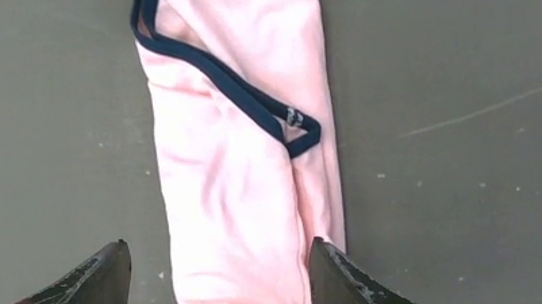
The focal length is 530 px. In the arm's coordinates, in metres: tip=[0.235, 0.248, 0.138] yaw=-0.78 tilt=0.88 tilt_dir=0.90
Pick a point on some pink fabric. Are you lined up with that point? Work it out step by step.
Pink fabric: pixel (249, 207)
Where the gripper would land if it went straight down: (251, 227)
Offset right in the image ~ -0.001 m
Offset up in the image ~ 0.009 m
Image right, in the arm's axes = (cos(yaw), sin(yaw)) = (cos(-0.78), sin(-0.78)) = (0.711, -0.703)
Image up, in the arm's axes = (-sin(yaw), cos(yaw)) = (0.703, 0.711)
Move = offset right * image right + offset up * image up = -0.001 * (0.711, -0.703) + 0.009 * (0.703, 0.711) = (0.006, 0.007) m
New position = tip + move = (0.235, 0.248) + (0.006, 0.007) = (0.241, 0.255) m
Distance to move = sqrt(0.006**2 + 0.007**2) = 0.009 m
Lined up (within 0.02 m)? 0.009 < 0.02, so yes
